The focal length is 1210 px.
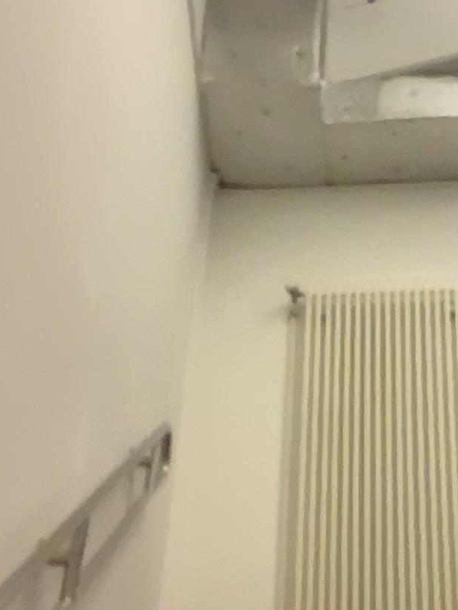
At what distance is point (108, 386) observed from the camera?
341 cm

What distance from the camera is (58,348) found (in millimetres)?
2758

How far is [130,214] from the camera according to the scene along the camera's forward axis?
12.3 ft

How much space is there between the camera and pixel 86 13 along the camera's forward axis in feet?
9.60

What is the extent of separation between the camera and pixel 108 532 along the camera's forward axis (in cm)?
359
